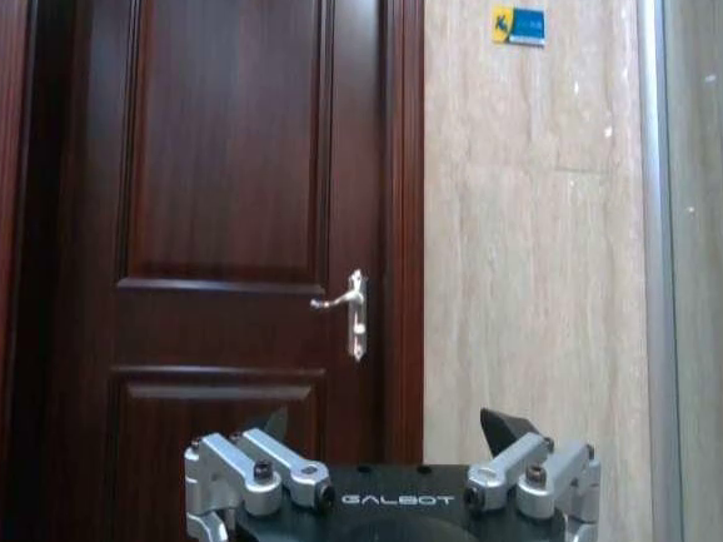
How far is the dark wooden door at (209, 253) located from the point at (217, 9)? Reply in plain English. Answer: A straight line from the dark wooden door at (209, 253) to the point at (217, 9) would be 42.1 cm long.
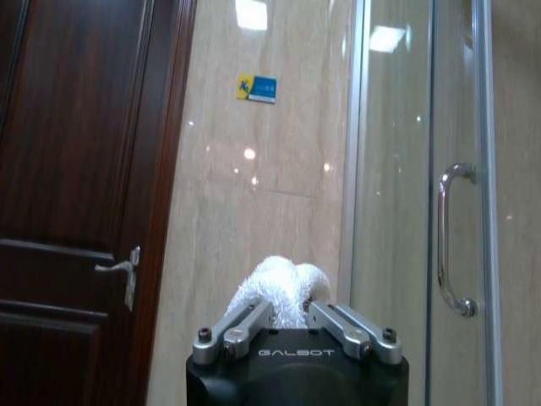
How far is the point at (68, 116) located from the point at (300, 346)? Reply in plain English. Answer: A straight line from the point at (68, 116) to the point at (300, 346) would be 111.5 cm long.
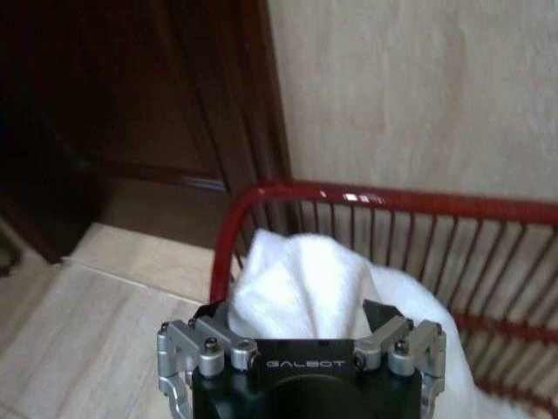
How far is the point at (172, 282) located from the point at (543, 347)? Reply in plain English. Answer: A straight line from the point at (172, 282) to the point at (543, 347) would be 76.7 cm long.
